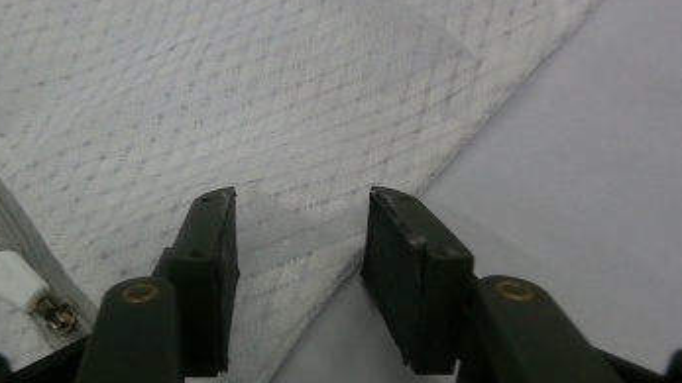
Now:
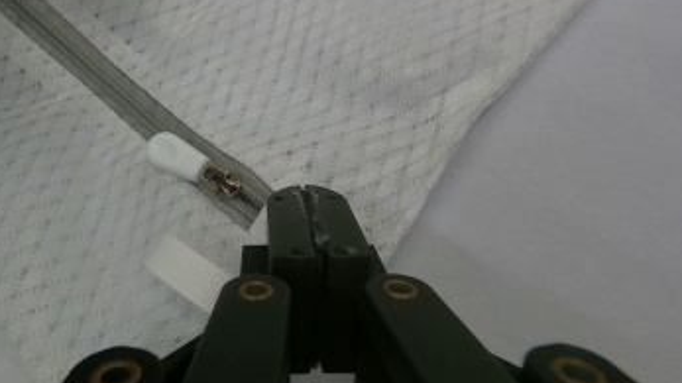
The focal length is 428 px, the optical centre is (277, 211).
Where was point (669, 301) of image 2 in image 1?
out of view
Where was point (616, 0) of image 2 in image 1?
[550, 108]
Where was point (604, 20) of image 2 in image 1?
[539, 128]
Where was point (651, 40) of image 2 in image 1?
[583, 154]
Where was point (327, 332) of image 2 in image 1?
on the gripper
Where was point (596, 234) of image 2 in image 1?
hidden
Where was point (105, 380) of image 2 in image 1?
on the gripper
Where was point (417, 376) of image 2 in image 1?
on the gripper
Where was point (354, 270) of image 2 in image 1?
on the gripper
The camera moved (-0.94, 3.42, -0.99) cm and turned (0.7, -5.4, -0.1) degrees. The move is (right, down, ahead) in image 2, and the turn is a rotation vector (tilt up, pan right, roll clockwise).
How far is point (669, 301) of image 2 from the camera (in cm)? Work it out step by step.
Same point in image 1: out of view, so can't triangulate
Depth by eye ≈ 9.8 cm
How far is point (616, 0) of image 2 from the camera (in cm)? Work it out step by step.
Same point in image 1: (550, 108)
Lens distortion: small
Corrected for the turn = (550, 108) rotated by (-0.7, 5.4, 0.1) degrees = (610, 107)
Shift in y = 107 - 0 = 107 px
Pixels from centre = 107 - 211 = -104 px
Depth = (focal length · move down - pixels from centre · move ahead) / shift = (428 · 3.42 - (-104) · (-0.99)) / 107 = (1463.76 - 102.96) / 107 = 1360.8 / 107 = 12.7 cm
